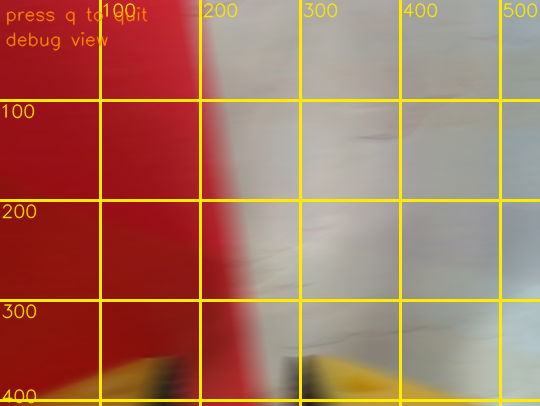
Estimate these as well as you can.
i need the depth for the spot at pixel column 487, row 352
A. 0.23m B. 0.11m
A. 0.23m
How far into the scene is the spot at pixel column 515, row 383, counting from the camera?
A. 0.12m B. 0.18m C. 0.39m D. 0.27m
D. 0.27m
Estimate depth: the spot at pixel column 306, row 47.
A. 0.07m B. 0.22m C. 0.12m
C. 0.12m
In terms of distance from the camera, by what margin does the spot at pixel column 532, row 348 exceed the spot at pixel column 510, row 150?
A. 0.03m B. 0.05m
B. 0.05m
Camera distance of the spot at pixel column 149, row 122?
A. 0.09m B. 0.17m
A. 0.09m
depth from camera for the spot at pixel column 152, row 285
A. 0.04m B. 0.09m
B. 0.09m
